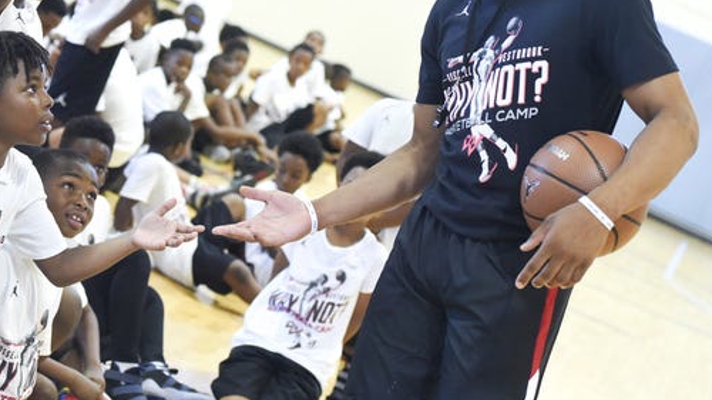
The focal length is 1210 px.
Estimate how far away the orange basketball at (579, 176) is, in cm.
241.8
